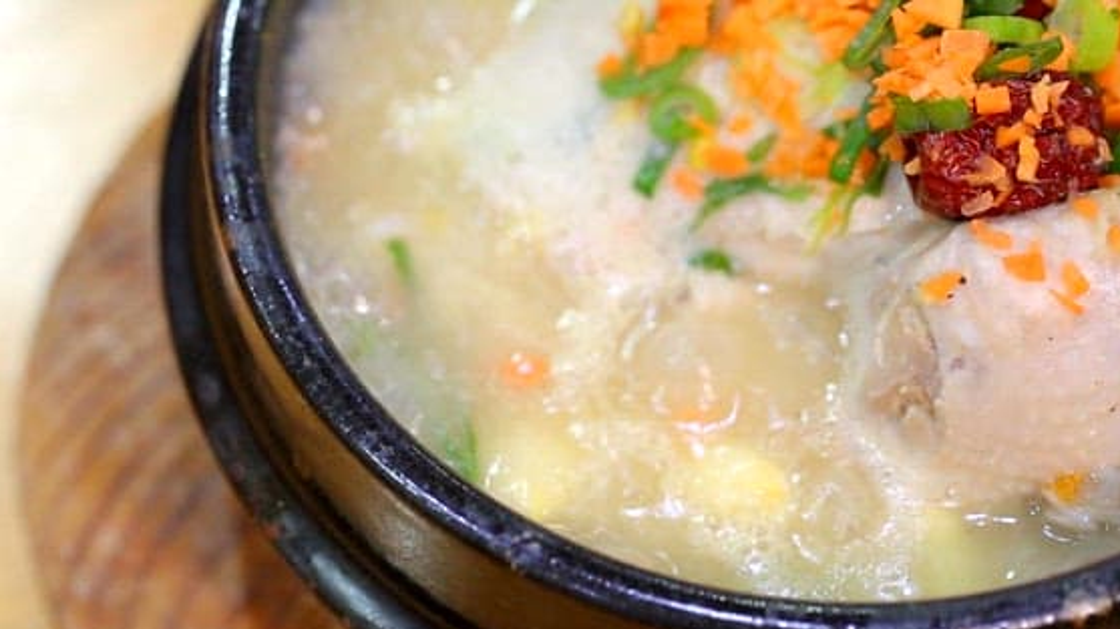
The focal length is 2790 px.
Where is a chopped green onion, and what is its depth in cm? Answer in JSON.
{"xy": [740, 189], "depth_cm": 37.6}
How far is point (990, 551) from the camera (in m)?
0.359
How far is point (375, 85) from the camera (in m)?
0.404
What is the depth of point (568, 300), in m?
0.379
